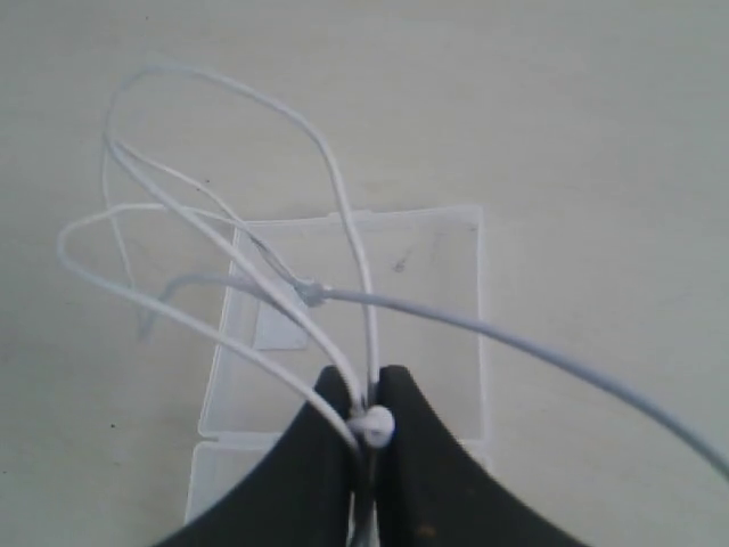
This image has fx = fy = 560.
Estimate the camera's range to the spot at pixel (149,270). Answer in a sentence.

Seen from the camera, the spot at pixel (149,270) lies at a depth of 279 millimetres.

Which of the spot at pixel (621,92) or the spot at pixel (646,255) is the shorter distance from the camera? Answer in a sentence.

Measured from the camera, the closer of the spot at pixel (621,92) and the spot at pixel (646,255) is the spot at pixel (646,255).

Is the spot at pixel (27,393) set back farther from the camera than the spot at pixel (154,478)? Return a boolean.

true

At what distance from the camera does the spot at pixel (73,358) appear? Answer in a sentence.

From the lens, the spot at pixel (73,358) is about 270 millimetres away.

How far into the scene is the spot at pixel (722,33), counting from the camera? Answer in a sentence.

From where the picture was taken, the spot at pixel (722,33) is about 246 millimetres away.

